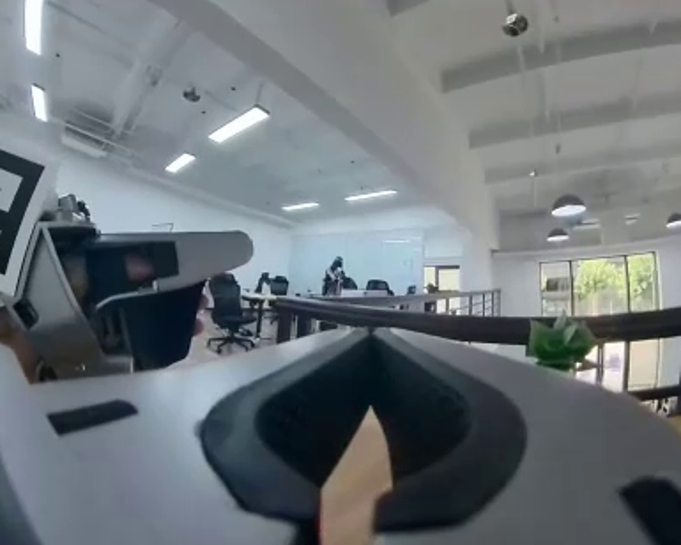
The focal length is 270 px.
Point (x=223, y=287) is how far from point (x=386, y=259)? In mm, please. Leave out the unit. 3364
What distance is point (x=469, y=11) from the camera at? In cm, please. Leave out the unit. 159.6
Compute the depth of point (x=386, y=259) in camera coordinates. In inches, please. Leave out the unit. 230.5
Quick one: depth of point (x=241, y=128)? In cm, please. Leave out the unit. 289.2
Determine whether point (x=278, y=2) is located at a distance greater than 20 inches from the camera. yes
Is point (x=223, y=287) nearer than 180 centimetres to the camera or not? no
